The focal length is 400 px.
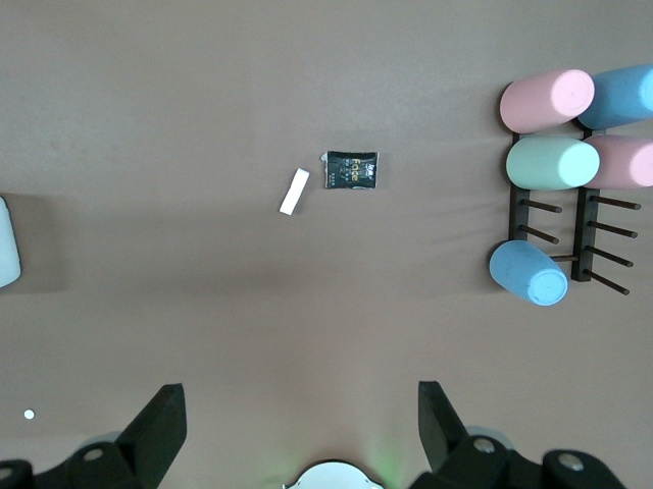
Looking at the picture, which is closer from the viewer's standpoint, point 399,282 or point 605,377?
point 399,282

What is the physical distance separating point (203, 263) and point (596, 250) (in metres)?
0.62

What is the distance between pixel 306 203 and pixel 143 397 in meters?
0.46

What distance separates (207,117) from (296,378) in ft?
1.48

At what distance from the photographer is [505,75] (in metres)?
0.56

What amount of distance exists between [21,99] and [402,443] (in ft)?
2.74

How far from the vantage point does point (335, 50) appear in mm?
555

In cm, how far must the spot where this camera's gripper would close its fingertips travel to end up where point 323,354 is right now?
52.6

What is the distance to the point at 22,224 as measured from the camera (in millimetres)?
616

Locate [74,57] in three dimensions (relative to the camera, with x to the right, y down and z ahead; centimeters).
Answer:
(-36.1, -26.8, 55.6)

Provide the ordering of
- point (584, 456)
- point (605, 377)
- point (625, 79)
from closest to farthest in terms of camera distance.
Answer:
point (584, 456) → point (625, 79) → point (605, 377)

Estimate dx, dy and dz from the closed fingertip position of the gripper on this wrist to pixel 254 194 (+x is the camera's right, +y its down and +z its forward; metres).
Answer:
(-0.103, -0.140, 0.442)

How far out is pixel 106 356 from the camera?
2.216 ft

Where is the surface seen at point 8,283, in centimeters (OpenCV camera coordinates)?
(-52.6, 6.2, 64.2)

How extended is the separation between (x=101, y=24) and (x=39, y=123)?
0.565 feet

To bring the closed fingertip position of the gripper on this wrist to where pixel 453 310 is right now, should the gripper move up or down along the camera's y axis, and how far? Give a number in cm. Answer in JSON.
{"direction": "down", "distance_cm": 4.7}

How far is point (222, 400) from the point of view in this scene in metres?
0.70

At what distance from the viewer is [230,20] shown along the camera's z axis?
1.787 ft

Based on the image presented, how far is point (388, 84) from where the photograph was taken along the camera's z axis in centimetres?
56.6

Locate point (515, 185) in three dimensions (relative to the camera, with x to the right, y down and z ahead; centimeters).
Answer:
(28.4, -9.2, 59.8)

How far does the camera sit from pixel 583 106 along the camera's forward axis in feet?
1.54

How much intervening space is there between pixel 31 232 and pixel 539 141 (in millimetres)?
774

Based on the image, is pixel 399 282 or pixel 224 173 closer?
pixel 224 173

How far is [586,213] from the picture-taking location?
607 millimetres

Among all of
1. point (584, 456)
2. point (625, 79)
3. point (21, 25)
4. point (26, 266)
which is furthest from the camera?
point (26, 266)

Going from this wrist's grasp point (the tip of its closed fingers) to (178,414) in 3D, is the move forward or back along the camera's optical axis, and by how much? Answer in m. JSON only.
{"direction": "back", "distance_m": 0.021}
